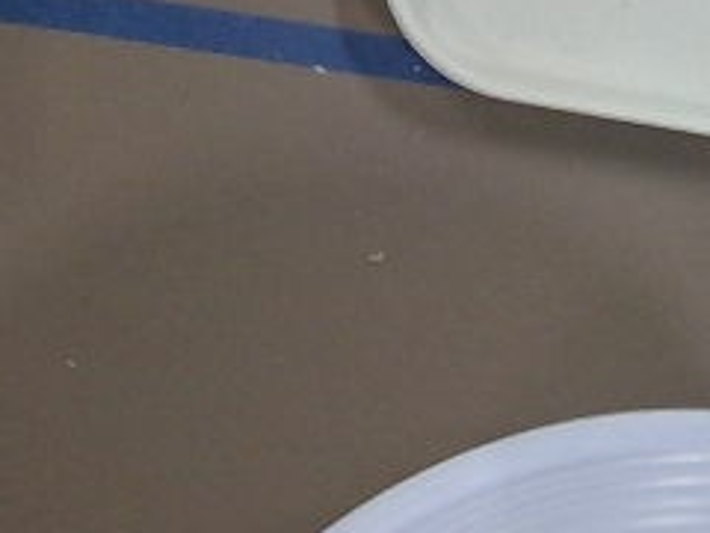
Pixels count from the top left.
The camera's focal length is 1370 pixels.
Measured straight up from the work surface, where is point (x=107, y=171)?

About 0 cm

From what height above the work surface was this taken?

About 31 cm

